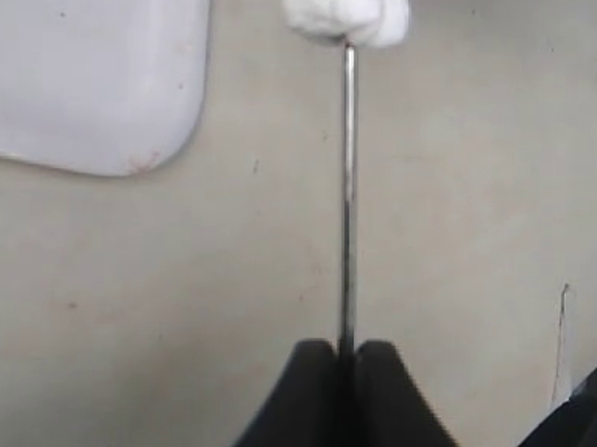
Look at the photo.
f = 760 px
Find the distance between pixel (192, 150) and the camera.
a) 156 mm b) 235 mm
b
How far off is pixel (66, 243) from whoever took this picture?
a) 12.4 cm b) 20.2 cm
b
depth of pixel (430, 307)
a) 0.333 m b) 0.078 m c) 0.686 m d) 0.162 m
a
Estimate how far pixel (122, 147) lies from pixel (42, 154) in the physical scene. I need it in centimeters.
2.3 cm
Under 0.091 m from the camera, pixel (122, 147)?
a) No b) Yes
a
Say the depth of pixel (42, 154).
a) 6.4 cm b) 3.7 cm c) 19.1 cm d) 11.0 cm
c
